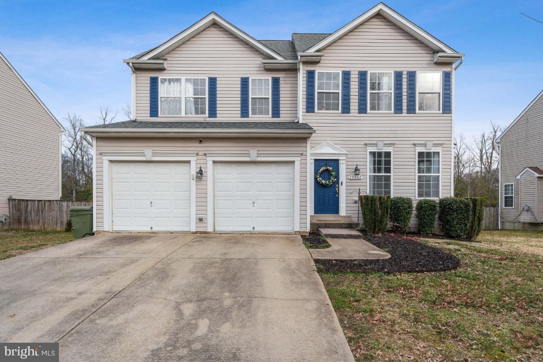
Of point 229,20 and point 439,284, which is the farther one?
point 229,20

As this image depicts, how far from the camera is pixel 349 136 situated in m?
10.3

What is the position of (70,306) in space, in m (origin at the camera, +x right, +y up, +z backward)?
(-2.82, -1.76, -3.74)

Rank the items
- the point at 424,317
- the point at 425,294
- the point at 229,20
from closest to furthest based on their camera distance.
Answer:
the point at 424,317
the point at 425,294
the point at 229,20

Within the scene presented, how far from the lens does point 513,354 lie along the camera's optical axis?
8.99 feet

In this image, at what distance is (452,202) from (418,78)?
486 centimetres

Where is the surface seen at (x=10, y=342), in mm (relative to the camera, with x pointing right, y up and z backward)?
(-2878, -1783, -2936)

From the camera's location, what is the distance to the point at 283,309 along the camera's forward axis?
366 cm

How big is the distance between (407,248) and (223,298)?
5.14 m

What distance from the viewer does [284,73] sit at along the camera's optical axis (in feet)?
35.4

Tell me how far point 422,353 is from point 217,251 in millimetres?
4736

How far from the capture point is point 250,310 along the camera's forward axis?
142 inches

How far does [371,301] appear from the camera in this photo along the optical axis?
3859 mm

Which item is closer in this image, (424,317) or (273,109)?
(424,317)

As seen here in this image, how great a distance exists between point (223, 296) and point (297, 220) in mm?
4905

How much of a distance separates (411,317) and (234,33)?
1111 cm

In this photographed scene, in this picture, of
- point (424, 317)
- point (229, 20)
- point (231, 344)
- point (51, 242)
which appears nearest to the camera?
point (231, 344)

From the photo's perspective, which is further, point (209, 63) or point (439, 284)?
point (209, 63)

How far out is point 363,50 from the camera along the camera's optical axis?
34.0 ft

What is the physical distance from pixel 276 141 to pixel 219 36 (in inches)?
217

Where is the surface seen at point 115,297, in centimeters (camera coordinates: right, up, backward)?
(-237, -176, -404)

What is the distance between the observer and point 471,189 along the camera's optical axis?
27.0 m

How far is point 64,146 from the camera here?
88.4 ft
